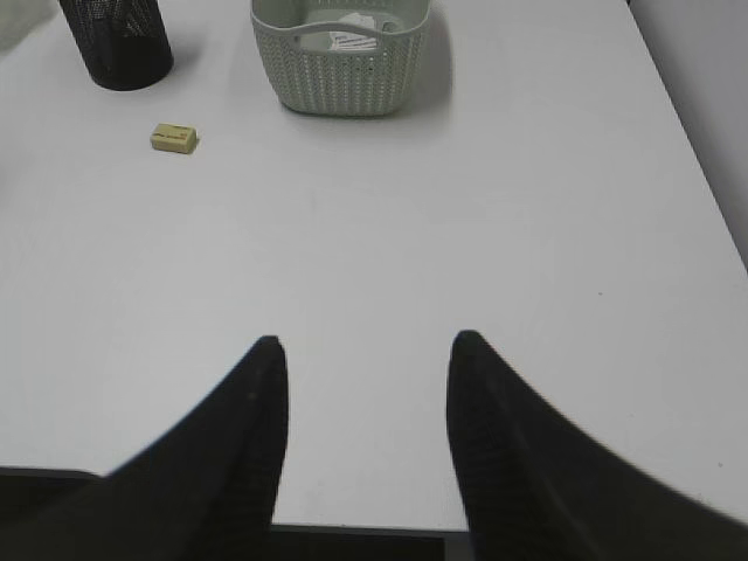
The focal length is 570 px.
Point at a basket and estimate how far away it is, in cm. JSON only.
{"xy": [318, 76], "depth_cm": 48.0}
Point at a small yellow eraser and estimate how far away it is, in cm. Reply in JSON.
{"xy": [170, 137], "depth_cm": 48.5}
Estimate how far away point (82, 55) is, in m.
0.523
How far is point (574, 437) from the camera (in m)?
0.081
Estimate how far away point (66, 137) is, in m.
0.497
